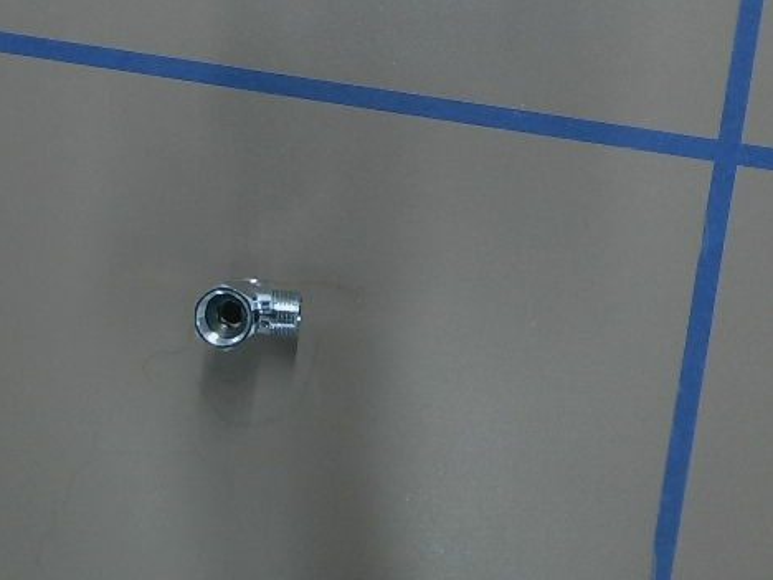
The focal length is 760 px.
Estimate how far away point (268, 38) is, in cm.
36.7
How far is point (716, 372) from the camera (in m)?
0.344
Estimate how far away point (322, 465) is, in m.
0.359
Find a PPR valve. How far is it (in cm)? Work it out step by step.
Location: (238, 308)
Opposite edges: (196, 321), (302, 302)
Size in pixels = sqrt((302 - 196)**2 + (321 - 302)**2) = 108 px
Physical size ~ 4.6 cm
Distance from the camera = focal length * physical size / size in pixels = 760 * 4.6 / 108 = 32.4 cm
